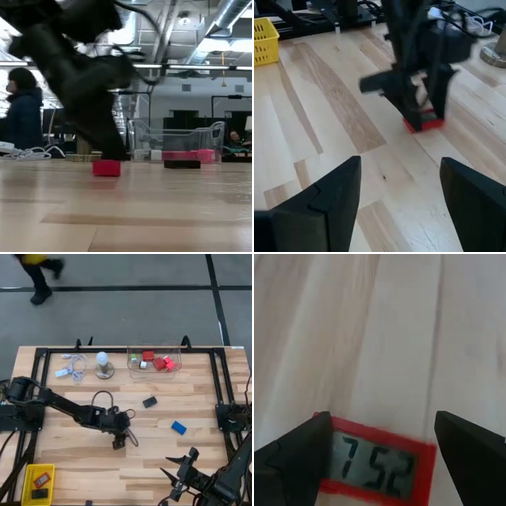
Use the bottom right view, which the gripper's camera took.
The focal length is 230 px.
### Determine whether the small red block at pixel column 378, row 465 is within 1 centimetre of the end-effector fingertips.
No

